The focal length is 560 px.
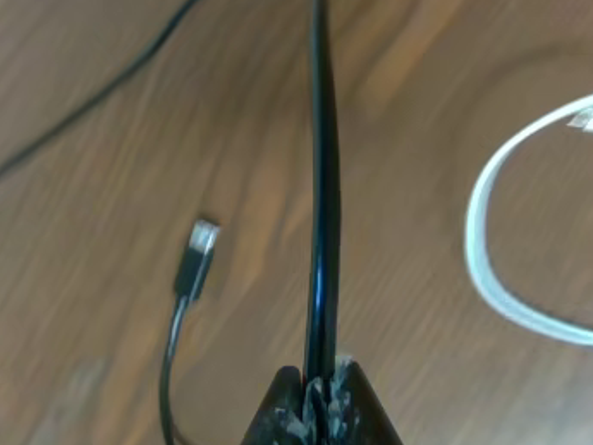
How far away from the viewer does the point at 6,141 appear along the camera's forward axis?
33.3cm

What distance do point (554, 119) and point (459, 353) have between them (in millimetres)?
116

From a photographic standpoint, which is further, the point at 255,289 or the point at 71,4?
the point at 71,4

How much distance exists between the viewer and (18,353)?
0.318m

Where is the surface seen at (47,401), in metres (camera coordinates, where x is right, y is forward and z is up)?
(-0.138, 0.311, -0.099)

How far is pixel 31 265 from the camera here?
321mm

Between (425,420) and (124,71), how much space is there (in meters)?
0.244

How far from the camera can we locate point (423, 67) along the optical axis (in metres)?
0.271

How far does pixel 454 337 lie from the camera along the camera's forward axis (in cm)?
25.6

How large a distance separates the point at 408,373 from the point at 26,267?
221 millimetres

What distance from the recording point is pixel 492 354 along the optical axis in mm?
251

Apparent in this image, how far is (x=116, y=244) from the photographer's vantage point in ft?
1.010

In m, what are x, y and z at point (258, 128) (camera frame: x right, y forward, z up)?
(-0.019, 0.291, 0.049)

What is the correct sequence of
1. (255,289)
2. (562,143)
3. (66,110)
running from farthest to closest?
(66,110) > (255,289) > (562,143)

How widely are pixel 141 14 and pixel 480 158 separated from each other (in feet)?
0.665

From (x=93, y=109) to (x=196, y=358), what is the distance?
0.499 ft

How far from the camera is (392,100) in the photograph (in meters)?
0.273

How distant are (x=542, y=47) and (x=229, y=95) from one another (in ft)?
0.513

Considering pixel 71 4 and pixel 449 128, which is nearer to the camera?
pixel 449 128

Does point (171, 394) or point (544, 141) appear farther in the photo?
point (171, 394)

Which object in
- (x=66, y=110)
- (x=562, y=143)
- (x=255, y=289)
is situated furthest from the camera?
(x=66, y=110)

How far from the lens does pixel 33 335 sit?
31.7 centimetres

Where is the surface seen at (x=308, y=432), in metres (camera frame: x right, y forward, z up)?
(0.002, 0.073, -0.027)
